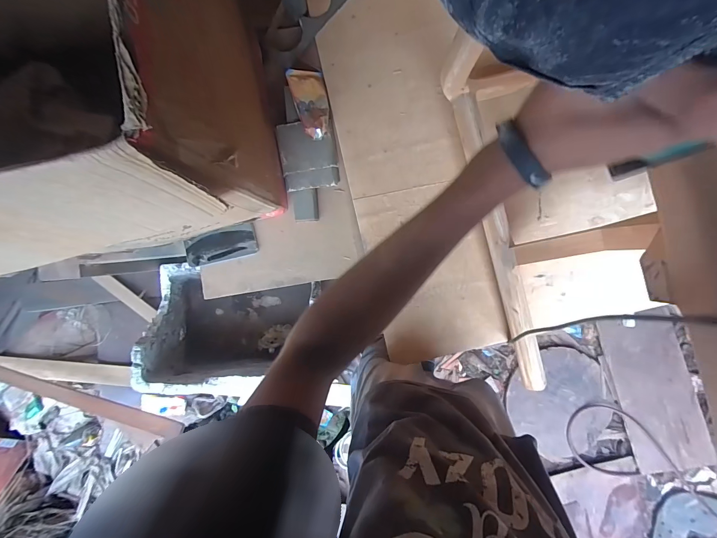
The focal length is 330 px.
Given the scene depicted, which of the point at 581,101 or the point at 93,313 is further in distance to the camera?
the point at 93,313

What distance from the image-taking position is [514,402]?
1.400m

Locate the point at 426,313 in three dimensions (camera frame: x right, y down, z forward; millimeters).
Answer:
(161, 106, 780)

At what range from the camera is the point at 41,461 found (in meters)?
1.430

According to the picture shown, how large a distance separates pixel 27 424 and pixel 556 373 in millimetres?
2249

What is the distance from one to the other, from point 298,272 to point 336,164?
0.271 meters

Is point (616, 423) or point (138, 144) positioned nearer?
point (138, 144)

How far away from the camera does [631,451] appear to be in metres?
1.382

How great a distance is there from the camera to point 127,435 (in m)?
1.331

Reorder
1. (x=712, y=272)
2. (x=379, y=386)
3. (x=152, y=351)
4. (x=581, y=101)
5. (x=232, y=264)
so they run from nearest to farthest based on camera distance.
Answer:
(x=581, y=101) < (x=712, y=272) < (x=379, y=386) < (x=232, y=264) < (x=152, y=351)

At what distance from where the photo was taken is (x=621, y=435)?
1.404 m

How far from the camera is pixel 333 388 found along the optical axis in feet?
4.673

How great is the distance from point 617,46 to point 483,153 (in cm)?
16.0

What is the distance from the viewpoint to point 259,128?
60.0cm

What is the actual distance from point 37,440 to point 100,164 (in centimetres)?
179.3

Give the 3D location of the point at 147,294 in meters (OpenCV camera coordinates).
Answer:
(-0.910, 0.110, 1.410)

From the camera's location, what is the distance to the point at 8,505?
1361 mm

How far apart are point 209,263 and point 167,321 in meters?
0.507

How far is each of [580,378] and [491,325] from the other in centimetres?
98.6

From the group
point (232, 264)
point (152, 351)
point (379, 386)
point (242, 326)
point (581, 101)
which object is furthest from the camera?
point (242, 326)

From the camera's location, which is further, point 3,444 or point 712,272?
point 3,444

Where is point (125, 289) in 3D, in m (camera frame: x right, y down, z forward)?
(-0.953, 0.083, 1.337)

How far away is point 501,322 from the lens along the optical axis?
761 millimetres
